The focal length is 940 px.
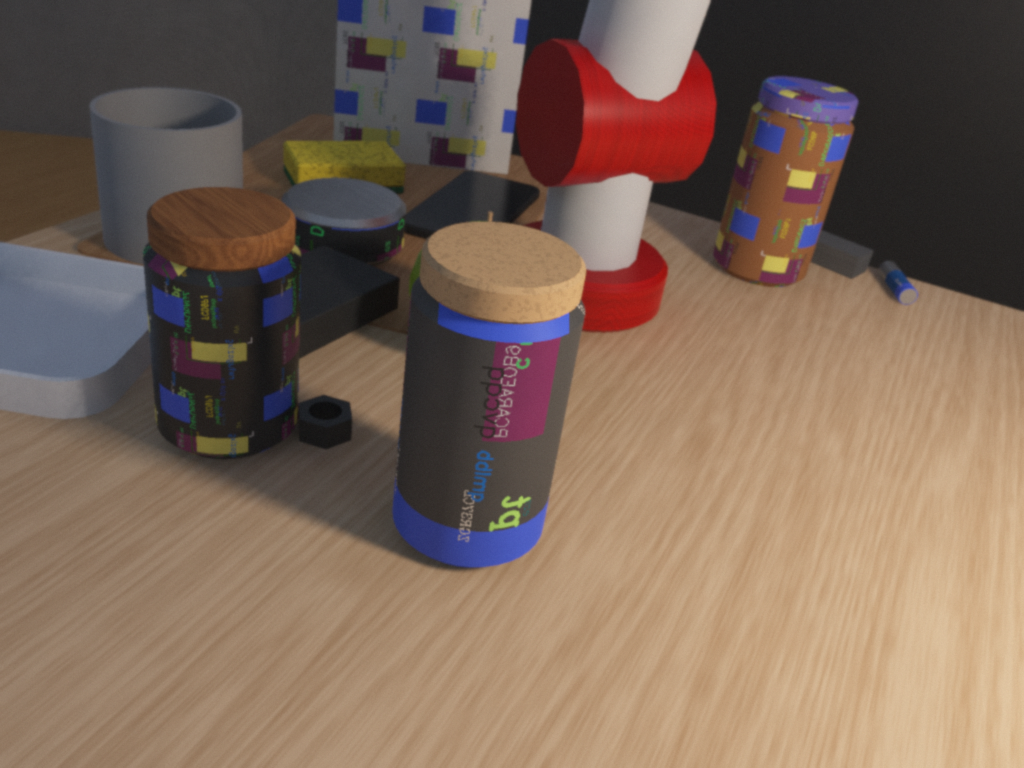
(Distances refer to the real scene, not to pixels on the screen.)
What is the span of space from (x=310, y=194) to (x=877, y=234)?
0.700 m

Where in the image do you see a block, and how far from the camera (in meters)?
(841,255), 0.741 meters

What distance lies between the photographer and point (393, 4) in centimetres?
75.4

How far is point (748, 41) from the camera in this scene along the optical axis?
1.041m

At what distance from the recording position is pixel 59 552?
38.1cm

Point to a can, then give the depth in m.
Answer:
[348, 218], 0.616 m

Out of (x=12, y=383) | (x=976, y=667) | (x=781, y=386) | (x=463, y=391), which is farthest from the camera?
(x=781, y=386)

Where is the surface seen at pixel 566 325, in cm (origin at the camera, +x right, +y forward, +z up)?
(2.1, 35.3, 2.2)

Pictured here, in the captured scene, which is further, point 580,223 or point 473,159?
point 473,159

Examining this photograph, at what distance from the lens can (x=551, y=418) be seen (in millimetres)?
372

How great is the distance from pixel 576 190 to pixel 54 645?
38.3 centimetres

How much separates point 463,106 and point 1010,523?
534 mm

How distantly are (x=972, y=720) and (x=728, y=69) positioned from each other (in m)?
0.852

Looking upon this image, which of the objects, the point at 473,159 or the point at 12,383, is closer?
the point at 12,383

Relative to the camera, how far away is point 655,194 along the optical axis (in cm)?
116.6

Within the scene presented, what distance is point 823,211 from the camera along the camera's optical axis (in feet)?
2.236

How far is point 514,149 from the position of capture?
1.226 m

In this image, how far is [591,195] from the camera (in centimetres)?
57.9

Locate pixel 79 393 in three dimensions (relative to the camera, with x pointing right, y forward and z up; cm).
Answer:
(-20.9, 45.1, -0.5)
